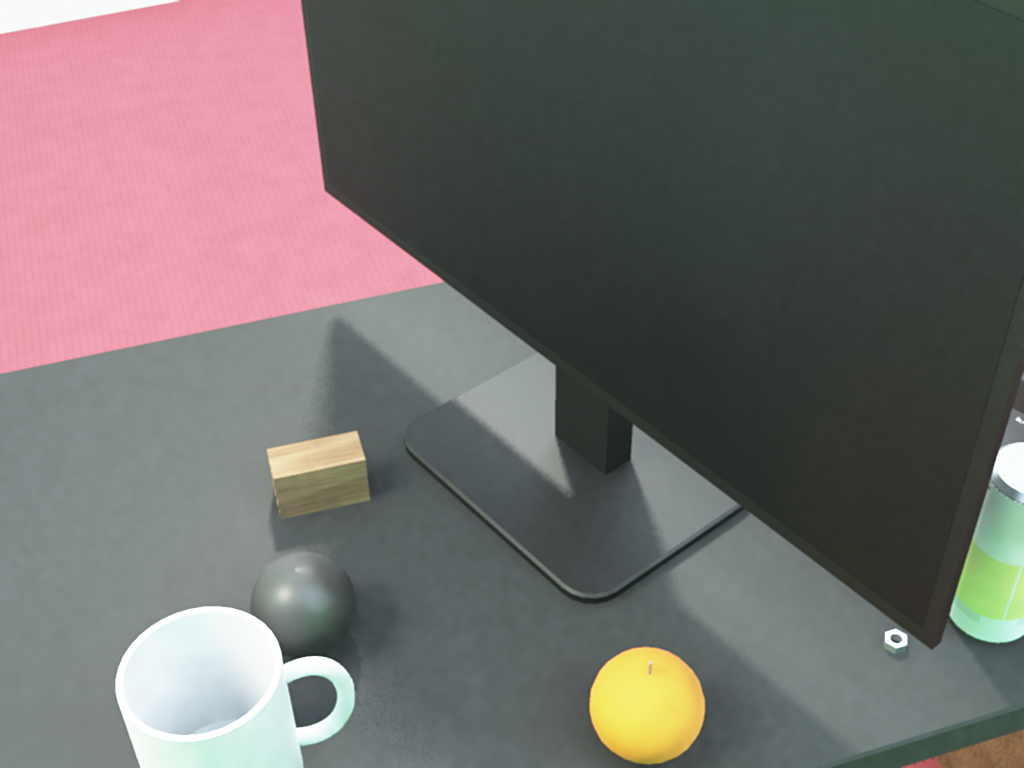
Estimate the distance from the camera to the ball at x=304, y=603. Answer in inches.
33.2 inches
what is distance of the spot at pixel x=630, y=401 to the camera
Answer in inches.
35.5 inches
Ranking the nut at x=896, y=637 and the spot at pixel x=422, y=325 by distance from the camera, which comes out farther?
The spot at pixel x=422, y=325
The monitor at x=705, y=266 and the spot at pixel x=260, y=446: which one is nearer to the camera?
The monitor at x=705, y=266
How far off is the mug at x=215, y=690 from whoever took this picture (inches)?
32.5 inches
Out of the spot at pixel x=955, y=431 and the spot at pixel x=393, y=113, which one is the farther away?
The spot at pixel x=393, y=113
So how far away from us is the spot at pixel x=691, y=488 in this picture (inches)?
38.5 inches
